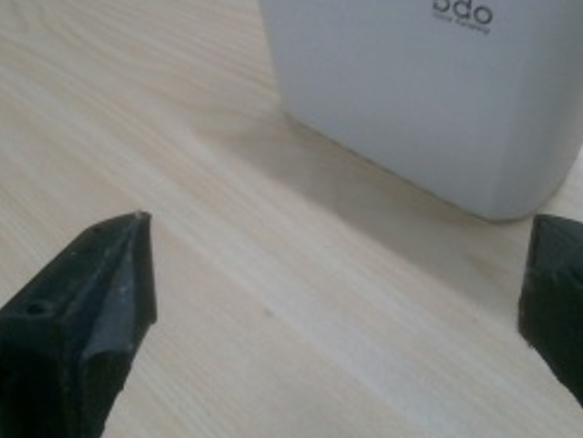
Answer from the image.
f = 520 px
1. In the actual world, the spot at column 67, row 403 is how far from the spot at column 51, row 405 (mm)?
2mm
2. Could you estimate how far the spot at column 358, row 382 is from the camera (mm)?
186mm
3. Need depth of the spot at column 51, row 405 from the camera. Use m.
0.066m
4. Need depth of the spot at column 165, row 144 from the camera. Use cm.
27.9cm
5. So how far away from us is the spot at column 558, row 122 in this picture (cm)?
17.4cm
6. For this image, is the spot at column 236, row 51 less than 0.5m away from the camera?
Yes
